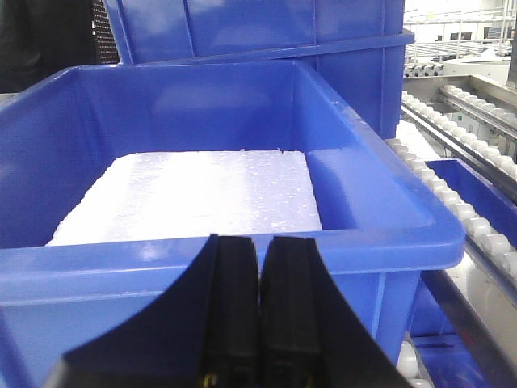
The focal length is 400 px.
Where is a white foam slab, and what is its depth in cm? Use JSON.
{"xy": [153, 196], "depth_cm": 42.9}
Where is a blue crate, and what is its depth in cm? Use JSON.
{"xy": [414, 234], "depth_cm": 18.8}
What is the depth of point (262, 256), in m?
0.186
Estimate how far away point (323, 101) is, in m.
0.427
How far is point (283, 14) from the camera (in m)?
0.587
